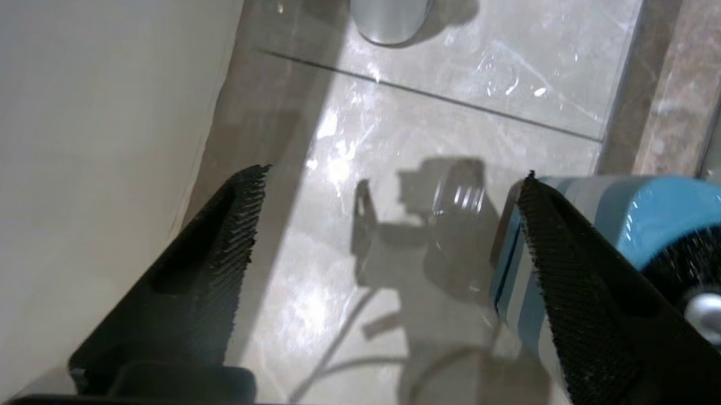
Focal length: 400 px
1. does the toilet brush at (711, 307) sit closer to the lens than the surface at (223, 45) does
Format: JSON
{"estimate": true}
